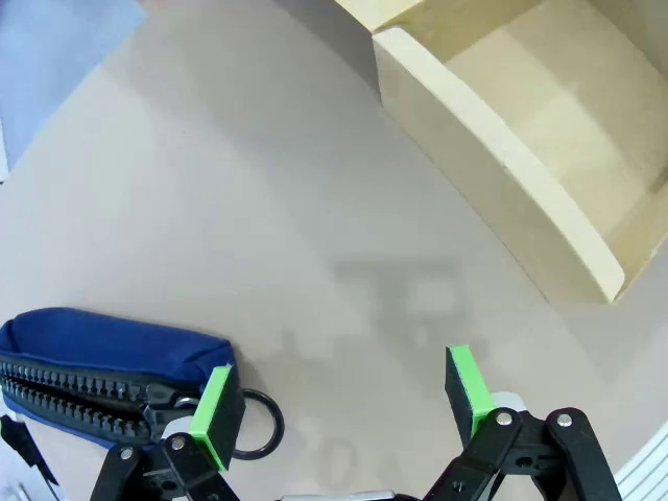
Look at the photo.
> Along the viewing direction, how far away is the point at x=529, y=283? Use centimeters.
23.2 centimeters
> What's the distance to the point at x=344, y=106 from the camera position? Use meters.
0.265 meters
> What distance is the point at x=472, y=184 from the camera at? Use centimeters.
21.6 centimeters
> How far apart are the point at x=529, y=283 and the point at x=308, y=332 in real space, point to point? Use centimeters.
15.4 centimeters
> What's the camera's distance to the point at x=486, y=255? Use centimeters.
23.9 centimeters
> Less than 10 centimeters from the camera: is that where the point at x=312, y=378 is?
No
